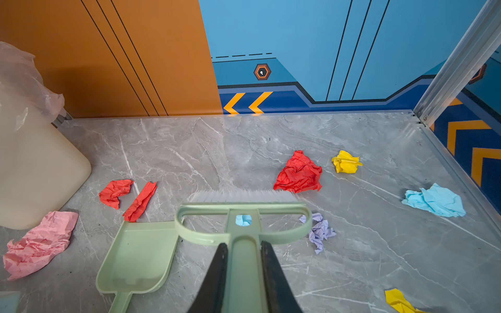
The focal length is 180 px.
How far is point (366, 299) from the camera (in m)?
0.25
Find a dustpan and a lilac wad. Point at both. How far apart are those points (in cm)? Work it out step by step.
Dustpan: pixel (134, 269), depth ≈ 31.1 cm
Lilac wad: pixel (321, 232), depth ≈ 30.1 cm
Gap in the image plane ≈ 33.3 cm
Depth gap = 31.1 − 30.1 = 1.0 cm
Straight-line distance = √(gap in the image plane² + depth gap²) = √(33.3² + 1.0²) = 33.3 cm
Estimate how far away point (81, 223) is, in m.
0.38
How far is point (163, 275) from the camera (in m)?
0.28
